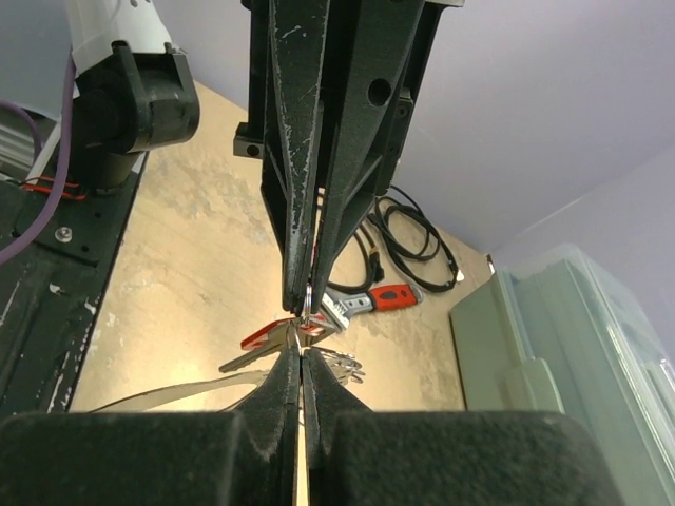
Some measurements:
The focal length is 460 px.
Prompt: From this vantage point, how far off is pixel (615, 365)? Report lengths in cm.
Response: 53.1 cm

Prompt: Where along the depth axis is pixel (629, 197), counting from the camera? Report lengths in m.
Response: 0.854 m

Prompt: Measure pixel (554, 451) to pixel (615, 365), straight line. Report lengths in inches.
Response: 23.3 in

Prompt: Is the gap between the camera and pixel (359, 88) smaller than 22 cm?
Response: yes

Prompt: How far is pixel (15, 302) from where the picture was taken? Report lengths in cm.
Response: 32.9 cm

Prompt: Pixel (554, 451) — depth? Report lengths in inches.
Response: 1.3 in

